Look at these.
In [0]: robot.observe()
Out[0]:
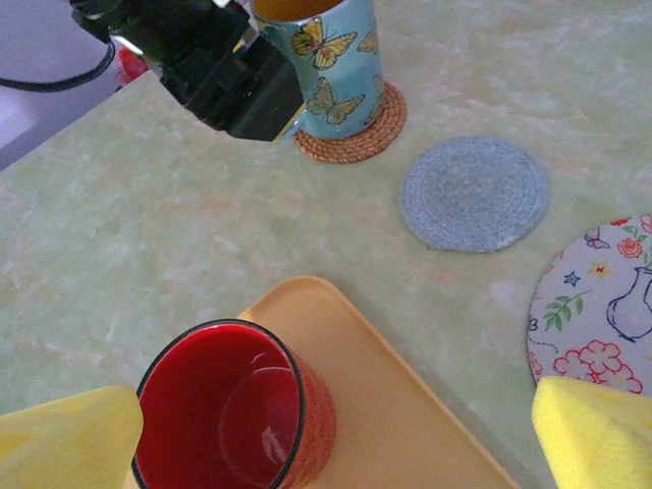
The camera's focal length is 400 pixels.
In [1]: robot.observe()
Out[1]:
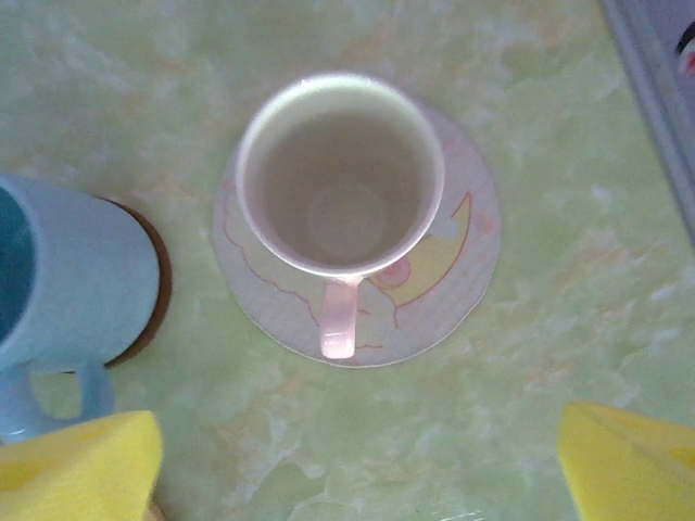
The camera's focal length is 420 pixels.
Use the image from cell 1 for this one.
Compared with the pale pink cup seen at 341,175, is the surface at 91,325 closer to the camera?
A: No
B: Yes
B
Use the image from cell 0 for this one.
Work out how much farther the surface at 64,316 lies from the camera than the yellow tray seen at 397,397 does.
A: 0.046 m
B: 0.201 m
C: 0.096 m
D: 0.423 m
C
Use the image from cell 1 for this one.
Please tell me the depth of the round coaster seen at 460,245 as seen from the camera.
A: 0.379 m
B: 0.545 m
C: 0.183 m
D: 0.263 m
D
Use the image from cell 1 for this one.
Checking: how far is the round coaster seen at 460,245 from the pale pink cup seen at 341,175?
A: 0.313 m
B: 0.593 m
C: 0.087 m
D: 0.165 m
C
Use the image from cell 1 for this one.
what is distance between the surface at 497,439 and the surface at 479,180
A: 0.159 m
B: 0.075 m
A
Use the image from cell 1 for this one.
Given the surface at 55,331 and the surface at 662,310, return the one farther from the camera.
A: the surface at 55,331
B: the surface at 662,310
B
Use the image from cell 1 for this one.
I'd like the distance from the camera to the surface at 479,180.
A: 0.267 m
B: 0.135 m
A
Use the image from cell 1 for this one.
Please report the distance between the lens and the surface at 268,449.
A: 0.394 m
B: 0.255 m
B
